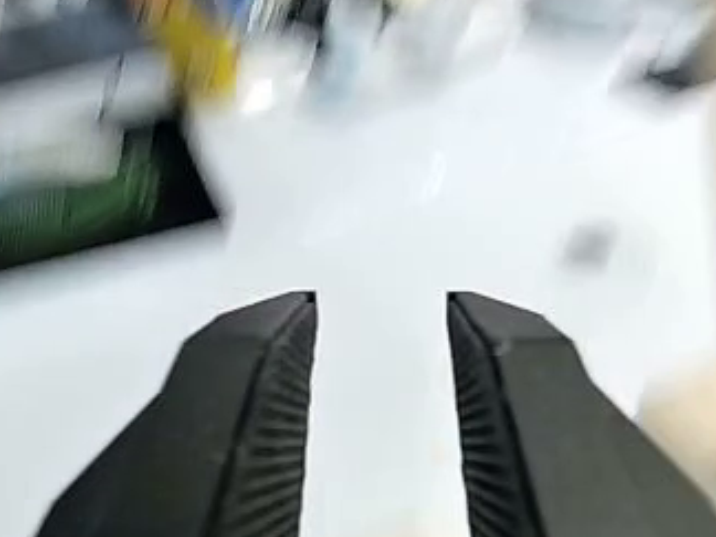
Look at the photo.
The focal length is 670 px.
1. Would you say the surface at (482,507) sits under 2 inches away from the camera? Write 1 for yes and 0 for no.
0
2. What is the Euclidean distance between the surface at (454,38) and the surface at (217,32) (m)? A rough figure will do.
0.18
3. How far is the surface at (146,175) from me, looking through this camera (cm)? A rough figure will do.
41
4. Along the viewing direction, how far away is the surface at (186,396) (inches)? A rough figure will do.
3
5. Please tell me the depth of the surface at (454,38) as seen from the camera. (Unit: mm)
522
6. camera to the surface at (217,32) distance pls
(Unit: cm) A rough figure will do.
49
